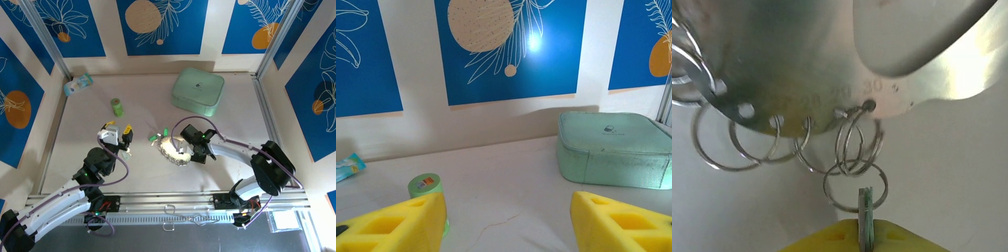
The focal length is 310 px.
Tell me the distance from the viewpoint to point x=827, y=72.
9.5 cm
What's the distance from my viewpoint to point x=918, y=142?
11.1 cm
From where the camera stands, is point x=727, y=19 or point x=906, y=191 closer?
Point x=727, y=19
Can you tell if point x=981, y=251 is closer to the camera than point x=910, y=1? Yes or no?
No
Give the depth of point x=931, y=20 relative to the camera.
9.4 cm
